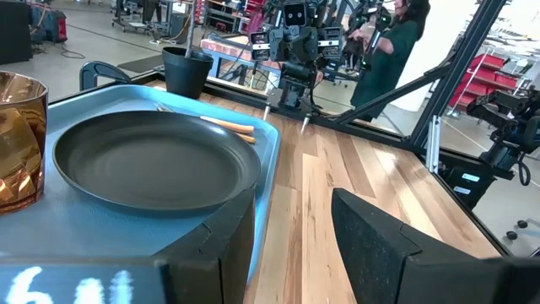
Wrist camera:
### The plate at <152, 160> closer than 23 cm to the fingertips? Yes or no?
no

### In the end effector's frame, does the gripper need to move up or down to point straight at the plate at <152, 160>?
down

